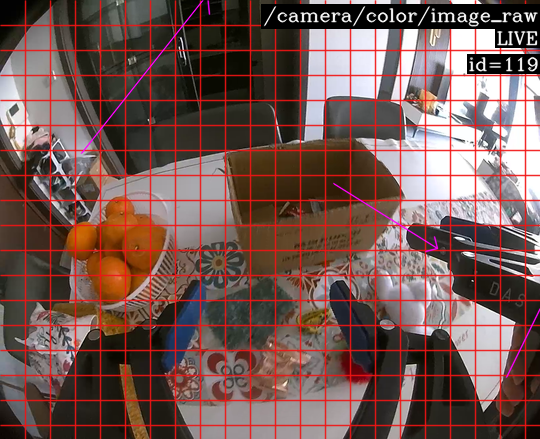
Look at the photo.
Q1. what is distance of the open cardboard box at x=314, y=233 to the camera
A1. 10.1 inches

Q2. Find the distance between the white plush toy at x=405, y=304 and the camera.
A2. 10.0 inches

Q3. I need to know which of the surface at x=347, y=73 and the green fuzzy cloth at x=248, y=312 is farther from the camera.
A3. the surface at x=347, y=73

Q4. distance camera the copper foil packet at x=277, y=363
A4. 9.5 inches

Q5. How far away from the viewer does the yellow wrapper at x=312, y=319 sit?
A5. 11.1 inches

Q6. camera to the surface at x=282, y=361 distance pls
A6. 9.5 inches

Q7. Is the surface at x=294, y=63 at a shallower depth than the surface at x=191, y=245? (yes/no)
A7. no

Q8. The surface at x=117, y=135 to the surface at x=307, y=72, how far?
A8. 56.4 inches

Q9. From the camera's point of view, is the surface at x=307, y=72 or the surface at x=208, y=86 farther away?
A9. the surface at x=208, y=86

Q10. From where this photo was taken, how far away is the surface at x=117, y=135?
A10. 45.7 inches

